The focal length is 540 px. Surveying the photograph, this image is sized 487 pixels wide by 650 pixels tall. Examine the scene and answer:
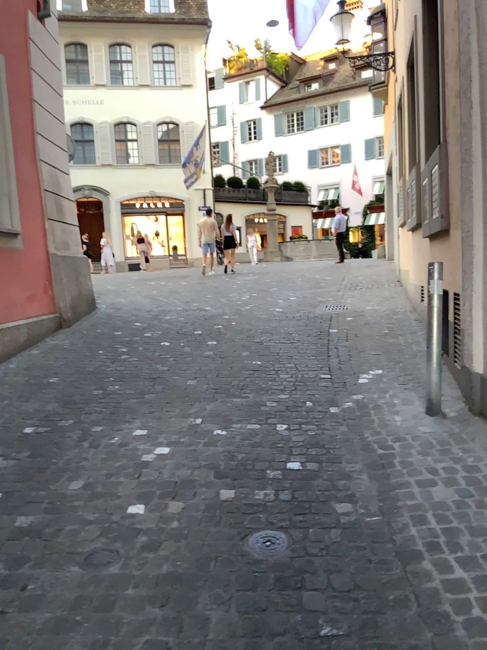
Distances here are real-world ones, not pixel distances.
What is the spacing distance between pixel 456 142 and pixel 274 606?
11.3 ft

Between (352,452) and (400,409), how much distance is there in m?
0.79

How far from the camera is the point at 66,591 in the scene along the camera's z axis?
2168mm

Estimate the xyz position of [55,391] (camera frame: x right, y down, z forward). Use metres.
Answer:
(-1.63, 0.64, 4.71)

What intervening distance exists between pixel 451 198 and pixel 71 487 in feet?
11.4

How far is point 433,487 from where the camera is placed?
2797 mm

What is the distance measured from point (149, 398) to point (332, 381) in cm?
155

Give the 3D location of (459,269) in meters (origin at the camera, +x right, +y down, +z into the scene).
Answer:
(1.65, -0.37, 4.09)

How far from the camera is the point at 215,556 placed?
2346mm

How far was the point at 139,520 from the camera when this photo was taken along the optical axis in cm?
264

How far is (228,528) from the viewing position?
2553 millimetres

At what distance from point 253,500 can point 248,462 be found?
0.43 meters

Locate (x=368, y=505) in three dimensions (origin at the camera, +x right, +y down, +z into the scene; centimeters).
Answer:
(62, 93, 268)

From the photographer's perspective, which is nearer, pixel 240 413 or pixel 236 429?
pixel 236 429

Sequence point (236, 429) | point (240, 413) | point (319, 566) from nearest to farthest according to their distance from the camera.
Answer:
point (319, 566) → point (236, 429) → point (240, 413)

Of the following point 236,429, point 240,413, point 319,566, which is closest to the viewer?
point 319,566

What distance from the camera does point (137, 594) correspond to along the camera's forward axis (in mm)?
2129

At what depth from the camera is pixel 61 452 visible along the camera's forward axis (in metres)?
3.46

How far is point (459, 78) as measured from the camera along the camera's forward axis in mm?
3742

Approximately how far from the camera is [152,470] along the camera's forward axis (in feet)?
10.4

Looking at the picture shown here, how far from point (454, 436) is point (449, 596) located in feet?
4.81

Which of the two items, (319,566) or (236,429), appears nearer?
(319,566)
